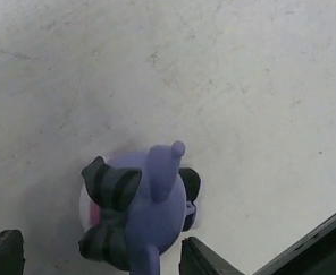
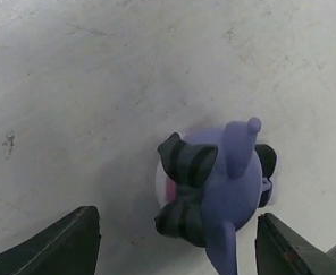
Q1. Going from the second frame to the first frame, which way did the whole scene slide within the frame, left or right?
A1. left

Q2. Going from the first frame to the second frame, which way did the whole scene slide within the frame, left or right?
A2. right

